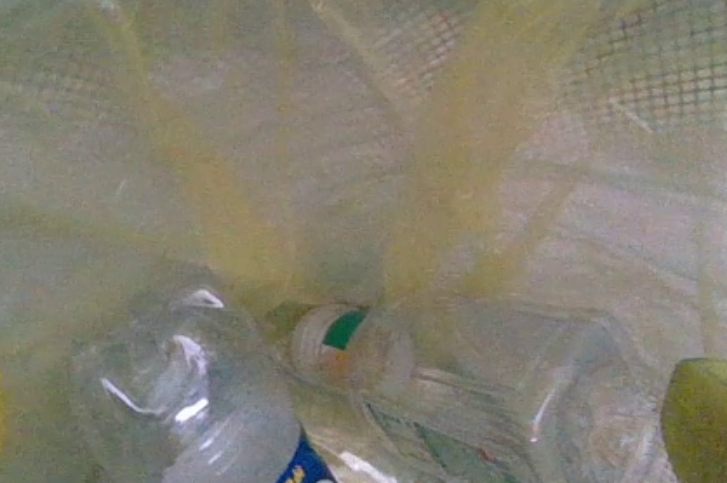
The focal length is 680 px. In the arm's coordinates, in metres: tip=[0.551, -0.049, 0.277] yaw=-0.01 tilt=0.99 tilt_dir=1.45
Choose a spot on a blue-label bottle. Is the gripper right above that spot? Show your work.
Blue-label bottle: pixel (237, 447)
Where the gripper would land: (259, 458)
Gap right in the picture ≈ -0.007 m
Gap up in the picture ≈ 0.003 m
Picture right, in the arm's axes = (cos(yaw), sin(yaw)) = (cos(-0.01), sin(-0.01)) = (1.000, -0.010)
Picture up, in the arm's axes = (-sin(yaw), cos(yaw)) = (0.010, 1.000)
Move = gap right × picture right + gap up × picture up = -0.007 × (1.000, -0.010) + 0.003 × (0.010, 1.000) = (-0.007, 0.003) m
Target = tip + move = (0.551, -0.049) + (-0.007, 0.003) = (0.544, -0.046) m
Length of the move = √((-0.007)² + 0.003²) = 0.008 m
Lined up (within 0.02 m)? 0.008 < 0.02, so yes
